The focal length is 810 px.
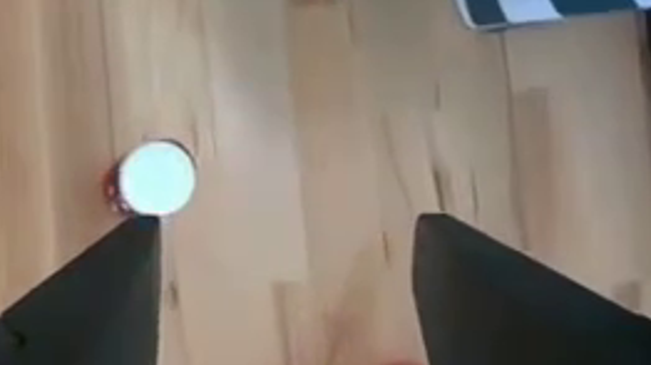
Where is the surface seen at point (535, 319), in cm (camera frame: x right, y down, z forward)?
(1.9, 1.2, 7.8)

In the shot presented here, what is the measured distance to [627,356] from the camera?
0.234 ft

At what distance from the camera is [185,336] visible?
1.365ft

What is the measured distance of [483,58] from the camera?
46.8cm

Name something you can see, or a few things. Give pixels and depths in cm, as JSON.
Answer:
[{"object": "upright white-topped red vial", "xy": [152, 180], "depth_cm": 31.4}]

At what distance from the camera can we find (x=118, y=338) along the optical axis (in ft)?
0.250

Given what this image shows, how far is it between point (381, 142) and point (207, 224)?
0.346ft

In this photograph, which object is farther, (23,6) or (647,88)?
(647,88)

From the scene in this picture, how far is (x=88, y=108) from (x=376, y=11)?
0.547 feet

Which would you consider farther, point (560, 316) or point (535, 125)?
point (535, 125)

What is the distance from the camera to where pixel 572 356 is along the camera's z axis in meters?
0.073

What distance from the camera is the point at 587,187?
0.487 m

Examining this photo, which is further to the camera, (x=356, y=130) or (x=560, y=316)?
(x=356, y=130)

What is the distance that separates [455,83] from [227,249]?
158 millimetres

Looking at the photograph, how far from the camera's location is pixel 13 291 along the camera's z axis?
0.389m

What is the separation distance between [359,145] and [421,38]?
0.071m

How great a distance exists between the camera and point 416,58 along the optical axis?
0.456 meters

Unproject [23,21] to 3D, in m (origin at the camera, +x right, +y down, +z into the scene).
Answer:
(-0.154, -0.082, 0.391)
